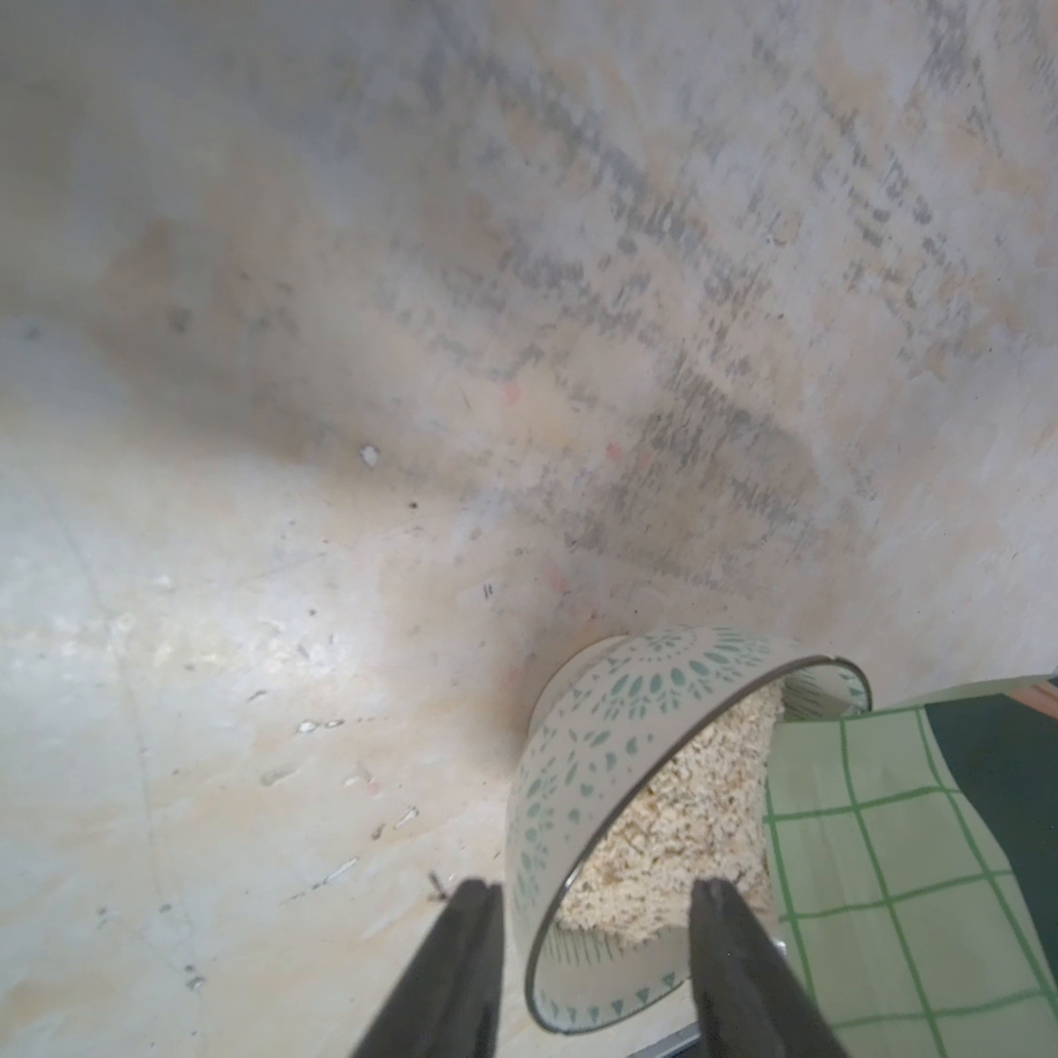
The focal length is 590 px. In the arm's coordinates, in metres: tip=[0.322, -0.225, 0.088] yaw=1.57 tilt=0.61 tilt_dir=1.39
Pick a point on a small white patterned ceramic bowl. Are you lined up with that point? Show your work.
Small white patterned ceramic bowl: pixel (638, 692)
Spot straight below the gripper: (409, 636)
Gap right in the image: about 0.036 m
Gap up in the image: about -0.001 m
Image right, in the arm's axes = (cos(yaw), sin(yaw)) = (cos(1.57), sin(1.57)) = (0.001, 1.000)
Image up, in the arm's axes = (-sin(yaw), cos(yaw)) = (-1.000, 0.001)
Move = gap right * image right + gap up * image up = 0.036 * (0.001, 1.000) + (-0.001) * (-1.000, 0.001) = (0.001, 0.036) m
New position = tip + move = (0.322, -0.225) + (0.001, 0.036) = (0.323, -0.189) m
Distance to move = sqrt(0.001^2 + 0.036^2) = 0.036 m
Lined up (within 0.02 m)? 0.036 >= 0.02, so no
